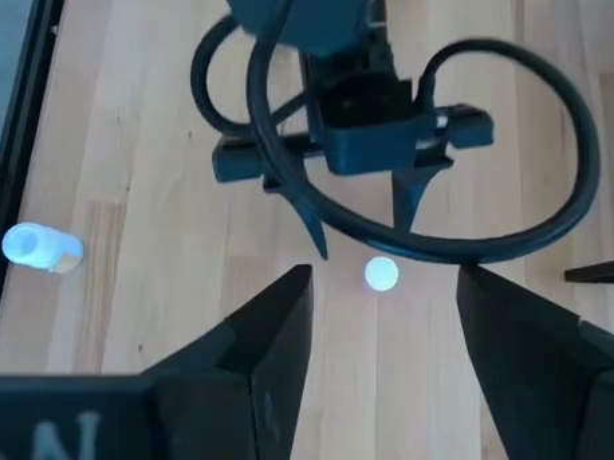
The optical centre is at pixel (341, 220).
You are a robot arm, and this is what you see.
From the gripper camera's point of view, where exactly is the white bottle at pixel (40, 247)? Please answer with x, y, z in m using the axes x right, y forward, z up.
(-0.233, 0.333, -0.026)
